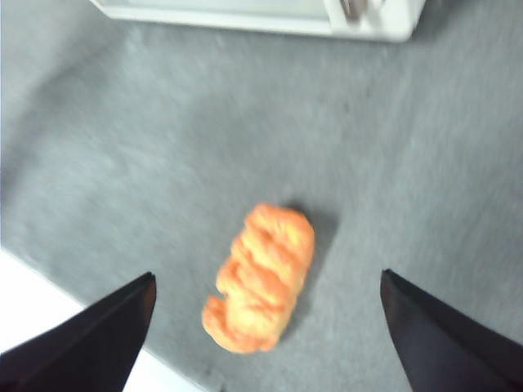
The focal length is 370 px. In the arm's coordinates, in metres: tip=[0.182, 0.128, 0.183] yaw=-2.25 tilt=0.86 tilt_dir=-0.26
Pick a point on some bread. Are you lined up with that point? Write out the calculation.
Bread: pixel (260, 281)
Spot straight below the gripper: (367, 318)
Error right in the picture ~ -0.062 m
Error up in the picture ~ 0.022 m
Picture right, in the arm's axes = (cos(yaw), sin(yaw)) = (cos(-2.25), sin(-2.25)) = (-0.628, -0.778)
Picture up, in the arm's axes = (-sin(yaw), cos(yaw)) = (0.778, -0.628)
Move = error right * picture right + error up * picture up = -0.062 * (-0.628, -0.778) + 0.022 * (0.778, -0.628) = (0.056, 0.034) m
New position = tip + move = (0.182, 0.128) + (0.056, 0.034) = (0.238, 0.162) m
Distance to move = sqrt(0.056**2 + 0.034**2) = 0.066 m
Lined up (within 0.02 m)? 0.066 >= 0.02, so no
